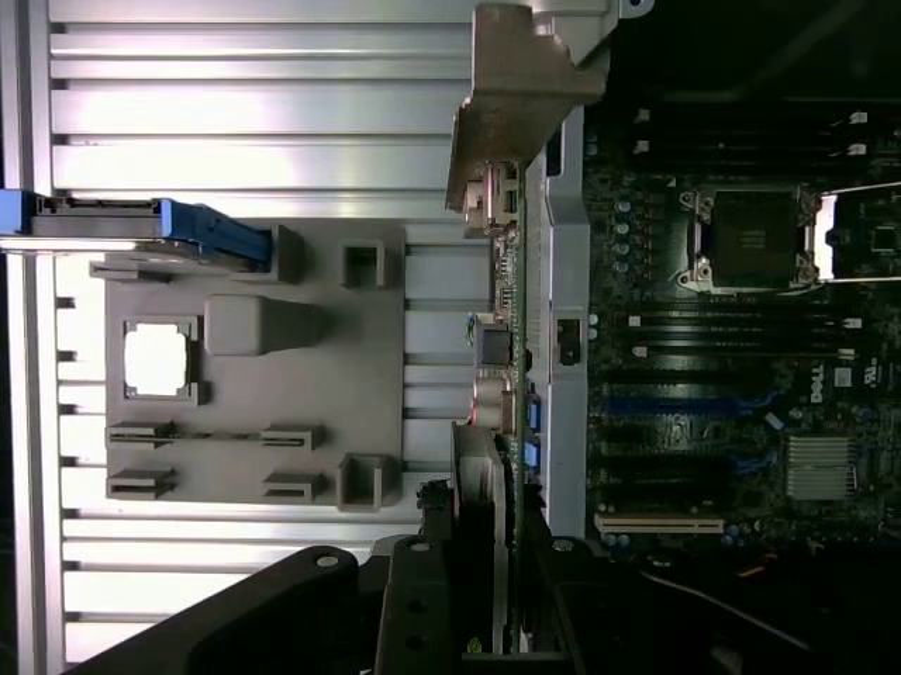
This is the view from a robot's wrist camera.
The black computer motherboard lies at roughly 38 cm from the camera.
